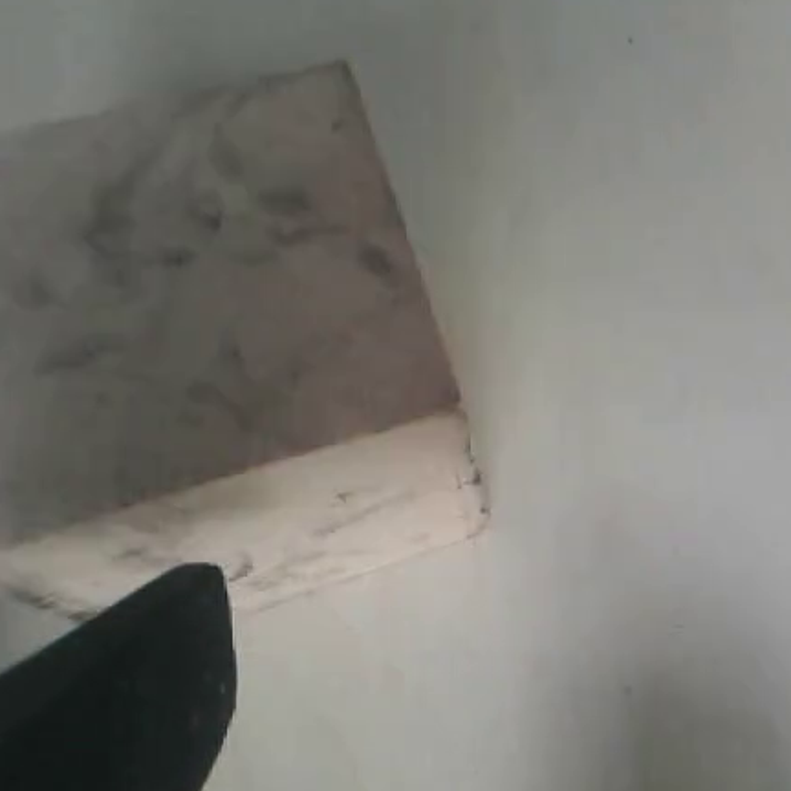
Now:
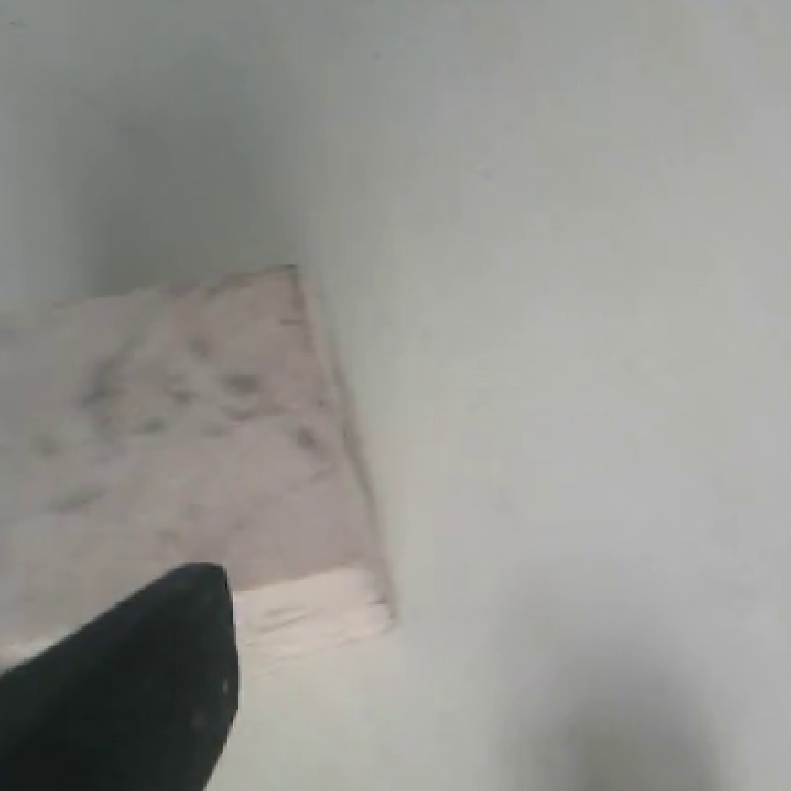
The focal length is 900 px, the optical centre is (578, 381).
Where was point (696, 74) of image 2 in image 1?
out of view
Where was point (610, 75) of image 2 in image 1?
out of view
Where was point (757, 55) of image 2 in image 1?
out of view
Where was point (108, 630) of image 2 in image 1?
on the gripper
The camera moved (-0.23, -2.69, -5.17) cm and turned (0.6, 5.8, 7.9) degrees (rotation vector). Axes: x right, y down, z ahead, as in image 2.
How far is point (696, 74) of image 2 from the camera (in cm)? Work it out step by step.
Match in image 1: out of view, so can't triangulate
Depth ≈ 34.8 cm
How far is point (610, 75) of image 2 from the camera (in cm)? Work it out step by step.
Match in image 1: out of view, so can't triangulate
Depth ≈ 34.5 cm
